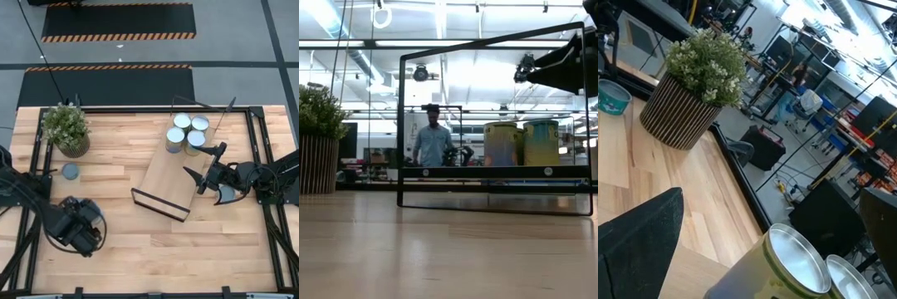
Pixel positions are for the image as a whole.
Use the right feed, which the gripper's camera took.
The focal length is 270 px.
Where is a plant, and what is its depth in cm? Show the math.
Position in the image: (694, 87)
Endpoints: (673, 147), (723, 33)
Size in pixels = √((723 − 673)² + (147 − 33)²) = 124 px
True size ≈ 23.4 cm
Distance = focal length × true size ÷ size in pixels = 270 × 23.4 ÷ 124 = 51.0 cm
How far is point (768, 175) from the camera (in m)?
3.116
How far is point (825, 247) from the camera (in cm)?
225.1
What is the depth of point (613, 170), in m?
0.373
